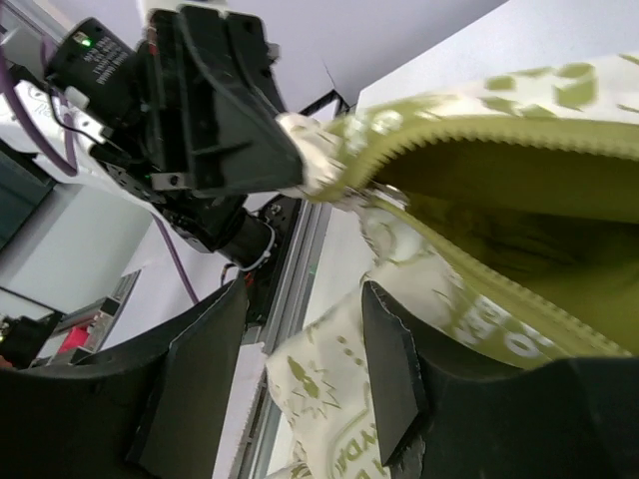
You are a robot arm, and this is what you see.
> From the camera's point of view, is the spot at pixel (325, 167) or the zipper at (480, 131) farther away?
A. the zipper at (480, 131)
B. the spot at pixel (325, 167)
B.
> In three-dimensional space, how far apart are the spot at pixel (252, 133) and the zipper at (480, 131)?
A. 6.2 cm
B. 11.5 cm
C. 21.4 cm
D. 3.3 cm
B.
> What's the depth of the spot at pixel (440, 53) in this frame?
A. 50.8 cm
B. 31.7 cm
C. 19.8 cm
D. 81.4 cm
A.
